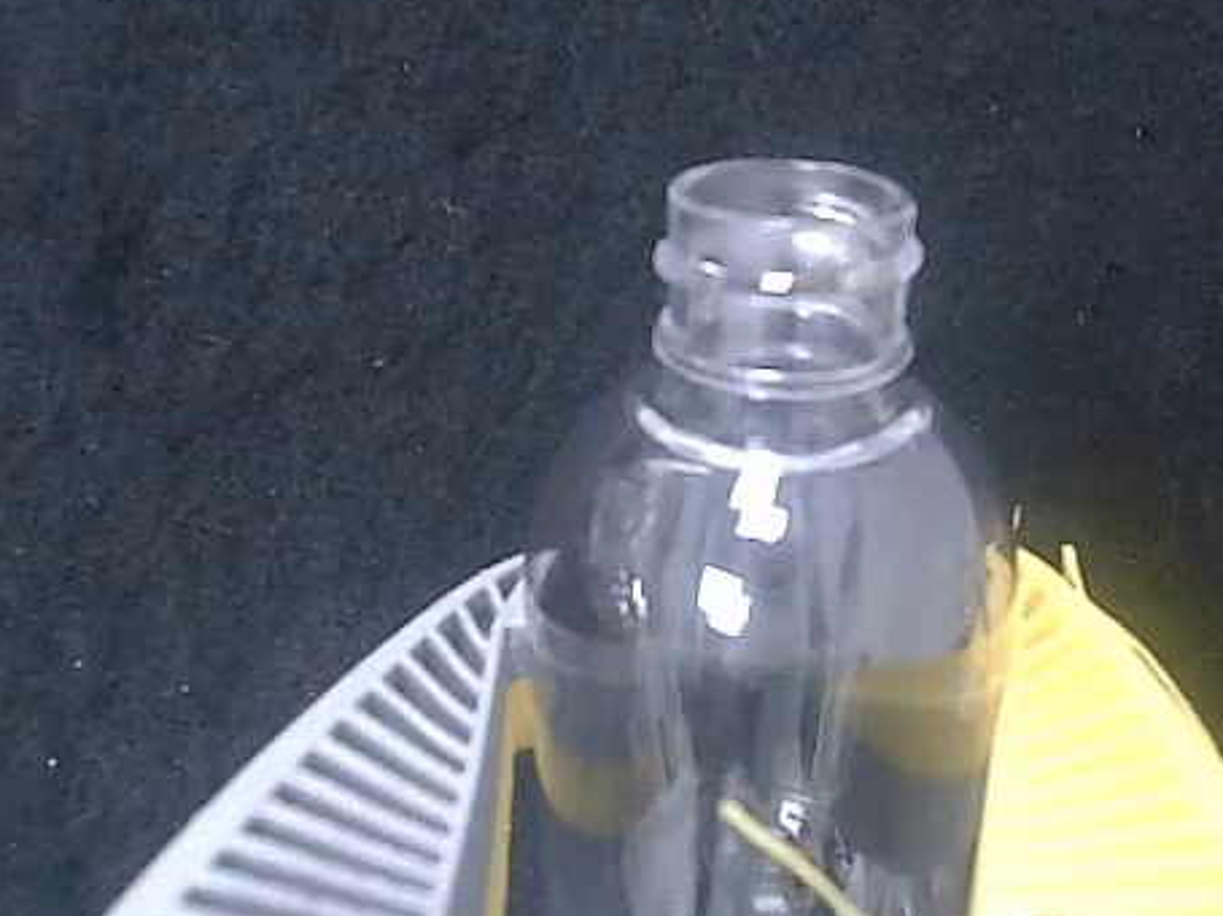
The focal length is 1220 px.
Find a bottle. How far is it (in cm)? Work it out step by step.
Pixel: (774, 556)
Edge pixels: (529, 619), (1006, 619)
Apparent span = 1006 - 529 = 477 px
Physical span ~ 4.2 cm
Distance from the camera = focal length * physical span / apparent span = 1220 * 4.2 / 477 = 10.7 cm
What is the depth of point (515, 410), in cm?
18.3
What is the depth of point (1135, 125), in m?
0.202
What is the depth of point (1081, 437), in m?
0.189
